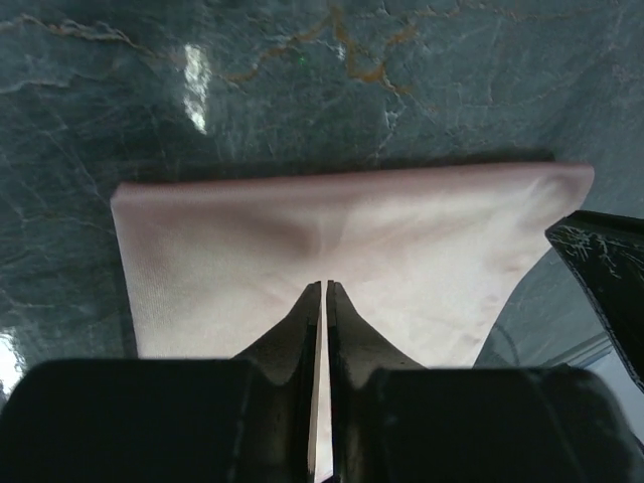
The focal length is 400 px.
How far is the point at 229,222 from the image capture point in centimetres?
13.8

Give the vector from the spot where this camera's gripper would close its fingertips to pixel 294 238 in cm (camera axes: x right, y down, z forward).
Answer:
(-1.2, -2.0, 0.8)

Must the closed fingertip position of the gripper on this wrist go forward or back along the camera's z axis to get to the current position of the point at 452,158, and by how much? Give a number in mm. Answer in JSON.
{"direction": "forward", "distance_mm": 35}

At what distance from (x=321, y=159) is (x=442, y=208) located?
0.078 m

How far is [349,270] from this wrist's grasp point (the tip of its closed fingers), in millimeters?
41

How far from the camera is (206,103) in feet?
0.373

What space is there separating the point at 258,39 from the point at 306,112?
28mm

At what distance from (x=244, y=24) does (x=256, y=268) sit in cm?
8.6

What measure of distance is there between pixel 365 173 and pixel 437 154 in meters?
0.039

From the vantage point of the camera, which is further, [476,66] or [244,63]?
[476,66]

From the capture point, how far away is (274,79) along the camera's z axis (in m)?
0.120

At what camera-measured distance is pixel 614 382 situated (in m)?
0.697

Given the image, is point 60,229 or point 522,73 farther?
point 522,73

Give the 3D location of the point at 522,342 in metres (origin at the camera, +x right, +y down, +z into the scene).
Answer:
(0.196, 0.100, 0.393)

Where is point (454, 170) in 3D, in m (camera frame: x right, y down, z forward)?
(0.060, -0.034, 0.186)

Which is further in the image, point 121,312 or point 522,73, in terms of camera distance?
point 522,73

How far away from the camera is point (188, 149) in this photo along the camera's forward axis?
11.8cm

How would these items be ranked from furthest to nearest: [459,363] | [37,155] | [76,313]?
1. [459,363]
2. [76,313]
3. [37,155]

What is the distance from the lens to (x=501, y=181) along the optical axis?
0.203 metres

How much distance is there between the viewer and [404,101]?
15.1 cm

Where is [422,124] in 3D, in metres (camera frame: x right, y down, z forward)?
(0.039, -0.049, 0.163)

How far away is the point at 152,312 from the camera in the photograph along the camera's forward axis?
14.3 centimetres

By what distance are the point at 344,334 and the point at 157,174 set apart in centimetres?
7.2

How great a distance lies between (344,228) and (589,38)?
0.506 ft

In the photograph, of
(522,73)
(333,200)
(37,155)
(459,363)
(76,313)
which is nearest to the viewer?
(37,155)

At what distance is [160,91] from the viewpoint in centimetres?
10.6

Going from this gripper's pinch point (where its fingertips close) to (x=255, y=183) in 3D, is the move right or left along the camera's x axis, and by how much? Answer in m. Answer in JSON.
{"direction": "left", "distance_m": 0.023}
